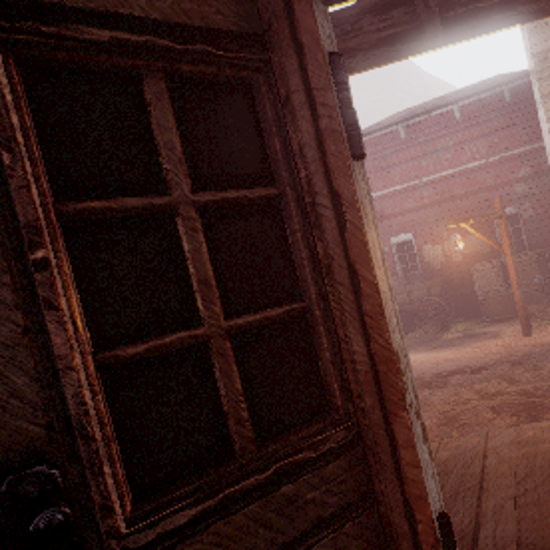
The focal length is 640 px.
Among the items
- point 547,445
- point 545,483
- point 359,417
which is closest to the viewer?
point 359,417

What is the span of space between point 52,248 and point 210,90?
778 mm

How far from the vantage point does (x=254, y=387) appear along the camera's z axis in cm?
189

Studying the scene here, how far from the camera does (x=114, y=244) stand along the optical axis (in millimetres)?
2024

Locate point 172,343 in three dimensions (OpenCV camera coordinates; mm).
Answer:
(-205, 152, 1433)

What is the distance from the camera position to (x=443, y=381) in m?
11.8

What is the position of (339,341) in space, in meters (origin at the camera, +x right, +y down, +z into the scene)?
(0.18, 0.18, 1.68)

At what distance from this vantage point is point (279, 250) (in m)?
1.84

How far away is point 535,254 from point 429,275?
5056 mm

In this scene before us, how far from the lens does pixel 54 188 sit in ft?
6.84

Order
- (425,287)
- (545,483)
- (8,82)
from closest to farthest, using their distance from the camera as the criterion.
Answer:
(8,82) < (545,483) < (425,287)

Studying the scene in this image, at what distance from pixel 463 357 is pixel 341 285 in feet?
42.2

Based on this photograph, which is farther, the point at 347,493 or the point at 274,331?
the point at 274,331

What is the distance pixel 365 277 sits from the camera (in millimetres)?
1655

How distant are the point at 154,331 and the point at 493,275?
17705 mm

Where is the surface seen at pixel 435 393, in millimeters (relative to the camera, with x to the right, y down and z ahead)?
(2896, 2129, 10943)

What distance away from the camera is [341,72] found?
1817 millimetres

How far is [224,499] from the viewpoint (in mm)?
1411

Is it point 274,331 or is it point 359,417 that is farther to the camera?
point 274,331

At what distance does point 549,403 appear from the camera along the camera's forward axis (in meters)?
8.35

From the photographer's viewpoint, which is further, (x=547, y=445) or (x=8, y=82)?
(x=547, y=445)

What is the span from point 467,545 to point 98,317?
200 cm

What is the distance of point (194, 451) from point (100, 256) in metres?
0.65
